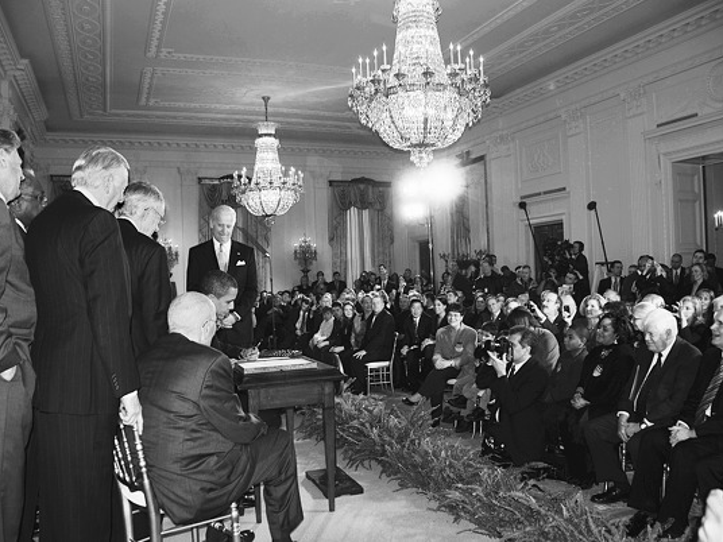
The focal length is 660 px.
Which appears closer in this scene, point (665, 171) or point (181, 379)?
point (181, 379)

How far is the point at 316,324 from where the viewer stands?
11.1 meters

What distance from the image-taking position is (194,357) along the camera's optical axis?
8.07 feet

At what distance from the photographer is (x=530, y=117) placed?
12270 mm

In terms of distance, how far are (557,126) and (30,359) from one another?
1080cm

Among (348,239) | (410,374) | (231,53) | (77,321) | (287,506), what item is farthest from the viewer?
(348,239)

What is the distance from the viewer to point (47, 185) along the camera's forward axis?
14.7 meters

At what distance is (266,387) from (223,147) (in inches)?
509

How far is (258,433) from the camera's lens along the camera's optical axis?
2719 mm

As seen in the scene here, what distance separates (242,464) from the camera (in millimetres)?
2628

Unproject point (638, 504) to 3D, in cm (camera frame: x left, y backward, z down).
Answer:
(-155, -369, 131)

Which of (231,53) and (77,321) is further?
(231,53)

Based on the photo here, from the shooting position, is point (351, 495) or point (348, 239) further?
point (348, 239)

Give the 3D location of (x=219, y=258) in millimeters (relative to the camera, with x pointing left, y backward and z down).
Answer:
(942, -4381, -85)

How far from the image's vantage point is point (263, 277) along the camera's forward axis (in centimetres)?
1611

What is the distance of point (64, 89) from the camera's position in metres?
11.4

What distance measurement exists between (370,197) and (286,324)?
5.68m

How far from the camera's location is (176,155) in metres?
15.5

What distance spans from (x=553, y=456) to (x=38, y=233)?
3.68 m

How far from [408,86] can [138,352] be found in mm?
3642

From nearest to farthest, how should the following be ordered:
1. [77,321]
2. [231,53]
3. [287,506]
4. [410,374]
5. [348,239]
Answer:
[77,321] < [287,506] < [410,374] < [231,53] < [348,239]

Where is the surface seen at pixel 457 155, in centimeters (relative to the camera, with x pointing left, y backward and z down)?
(-216, -1478, -258)

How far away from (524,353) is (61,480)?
339 centimetres
